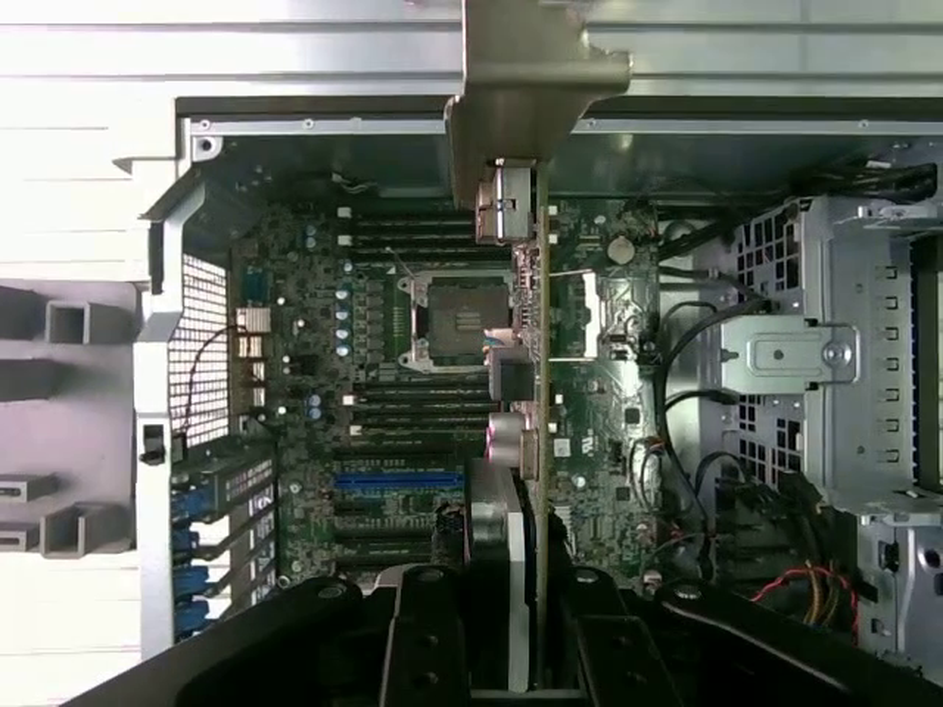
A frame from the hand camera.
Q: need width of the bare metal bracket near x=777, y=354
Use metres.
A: 0.048 m
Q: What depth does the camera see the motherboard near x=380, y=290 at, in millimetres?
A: 426 mm
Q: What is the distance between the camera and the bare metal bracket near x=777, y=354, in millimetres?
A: 353 mm
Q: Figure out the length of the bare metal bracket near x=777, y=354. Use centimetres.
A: 8.4 cm
